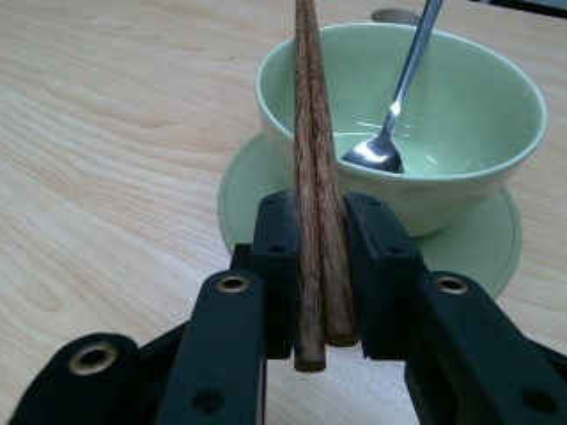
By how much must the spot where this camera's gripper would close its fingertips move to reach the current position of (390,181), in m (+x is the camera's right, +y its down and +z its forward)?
(0.025, -0.017, 0.014)

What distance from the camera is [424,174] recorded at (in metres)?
0.215

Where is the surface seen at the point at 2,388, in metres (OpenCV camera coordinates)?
(-0.108, 0.068, 0.149)

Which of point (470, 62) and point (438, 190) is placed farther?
point (470, 62)

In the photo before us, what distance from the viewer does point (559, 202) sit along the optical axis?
0.699ft

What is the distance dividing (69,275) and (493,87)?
0.220m

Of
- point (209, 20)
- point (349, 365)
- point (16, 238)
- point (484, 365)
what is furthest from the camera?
point (209, 20)

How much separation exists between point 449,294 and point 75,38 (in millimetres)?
397

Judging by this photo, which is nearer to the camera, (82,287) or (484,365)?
(484,365)

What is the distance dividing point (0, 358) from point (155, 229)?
83 mm

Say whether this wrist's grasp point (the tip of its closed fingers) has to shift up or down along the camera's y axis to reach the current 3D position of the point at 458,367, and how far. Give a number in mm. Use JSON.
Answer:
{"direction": "down", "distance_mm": 16}

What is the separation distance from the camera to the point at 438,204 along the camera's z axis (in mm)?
137

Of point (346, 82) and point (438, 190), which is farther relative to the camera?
point (346, 82)

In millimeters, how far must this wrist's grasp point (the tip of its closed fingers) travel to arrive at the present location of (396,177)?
34

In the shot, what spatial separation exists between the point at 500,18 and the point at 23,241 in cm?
44.4

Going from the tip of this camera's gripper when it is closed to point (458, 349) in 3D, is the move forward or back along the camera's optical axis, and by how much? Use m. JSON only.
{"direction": "back", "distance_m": 0.056}

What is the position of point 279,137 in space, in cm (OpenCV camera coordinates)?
(-0.2, -2.7, 13.9)

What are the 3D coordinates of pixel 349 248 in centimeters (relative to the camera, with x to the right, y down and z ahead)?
(1.6, 0.9, 9.0)

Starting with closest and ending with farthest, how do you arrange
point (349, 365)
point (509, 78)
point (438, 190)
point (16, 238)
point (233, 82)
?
point (438, 190) → point (349, 365) → point (509, 78) → point (16, 238) → point (233, 82)

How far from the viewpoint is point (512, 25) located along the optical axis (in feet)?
1.203

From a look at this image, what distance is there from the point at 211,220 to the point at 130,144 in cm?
8.8

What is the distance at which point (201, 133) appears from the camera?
255mm

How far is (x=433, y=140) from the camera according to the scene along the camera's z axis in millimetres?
217

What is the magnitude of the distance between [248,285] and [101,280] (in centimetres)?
13.6

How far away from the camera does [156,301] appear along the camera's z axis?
0.173 meters

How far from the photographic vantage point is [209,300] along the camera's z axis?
0.217ft

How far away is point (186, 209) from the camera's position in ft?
0.687
